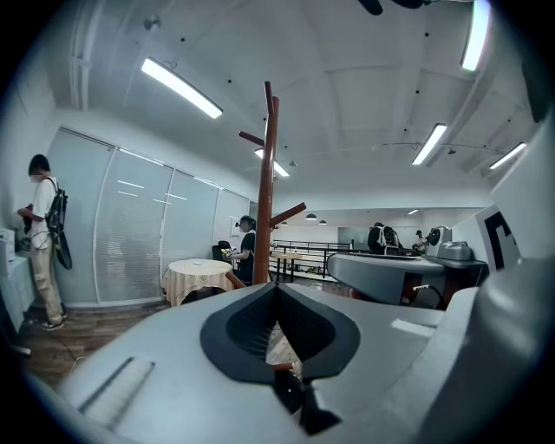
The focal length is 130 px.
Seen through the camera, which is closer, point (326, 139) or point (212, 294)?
point (212, 294)

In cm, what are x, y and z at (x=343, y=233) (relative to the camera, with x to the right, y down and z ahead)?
(332.0, 68.2, 603.9)

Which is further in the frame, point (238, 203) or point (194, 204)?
point (238, 203)

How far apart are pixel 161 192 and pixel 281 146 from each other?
9.740 ft

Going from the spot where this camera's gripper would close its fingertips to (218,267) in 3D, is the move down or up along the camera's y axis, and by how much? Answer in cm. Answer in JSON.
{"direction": "down", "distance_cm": 68.5}

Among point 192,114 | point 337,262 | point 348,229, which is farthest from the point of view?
point 348,229

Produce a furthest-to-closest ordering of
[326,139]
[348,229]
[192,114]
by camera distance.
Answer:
[348,229] > [326,139] > [192,114]

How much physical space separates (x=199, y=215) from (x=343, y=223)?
590.1cm

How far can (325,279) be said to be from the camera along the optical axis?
3.435 m

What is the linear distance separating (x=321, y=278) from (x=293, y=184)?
3.200 metres

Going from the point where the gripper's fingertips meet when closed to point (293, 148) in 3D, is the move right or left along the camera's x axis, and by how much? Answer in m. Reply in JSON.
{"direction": "right", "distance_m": 0.458}

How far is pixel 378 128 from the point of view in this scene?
2.182 m

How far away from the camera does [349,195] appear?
3621 mm

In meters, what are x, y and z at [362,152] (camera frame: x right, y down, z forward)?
(2.382, -1.877, 2.998)

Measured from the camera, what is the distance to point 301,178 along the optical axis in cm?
436.9

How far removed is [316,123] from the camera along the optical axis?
7.950ft

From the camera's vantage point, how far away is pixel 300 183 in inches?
171.82

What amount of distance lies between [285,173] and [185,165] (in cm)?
222.0

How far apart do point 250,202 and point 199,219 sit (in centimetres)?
178.1

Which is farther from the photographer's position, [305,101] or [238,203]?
[238,203]

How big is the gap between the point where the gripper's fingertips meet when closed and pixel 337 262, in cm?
5.1

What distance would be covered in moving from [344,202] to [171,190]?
13.968 feet

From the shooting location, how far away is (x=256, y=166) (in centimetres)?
372.9

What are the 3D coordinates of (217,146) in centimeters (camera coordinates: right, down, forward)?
(-140.7, -175.3, 270.6)

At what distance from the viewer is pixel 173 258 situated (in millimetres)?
1880

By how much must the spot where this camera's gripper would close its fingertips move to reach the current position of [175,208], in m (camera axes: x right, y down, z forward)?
(-1.784, -0.254, 1.855)

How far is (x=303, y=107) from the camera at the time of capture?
2.069m
